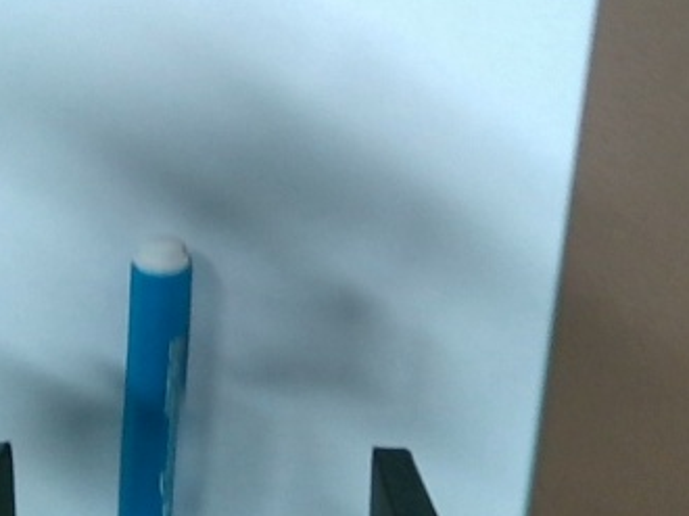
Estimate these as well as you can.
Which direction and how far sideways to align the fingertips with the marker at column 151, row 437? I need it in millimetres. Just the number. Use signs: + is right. -16
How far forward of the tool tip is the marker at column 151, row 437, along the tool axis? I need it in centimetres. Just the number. 5.5
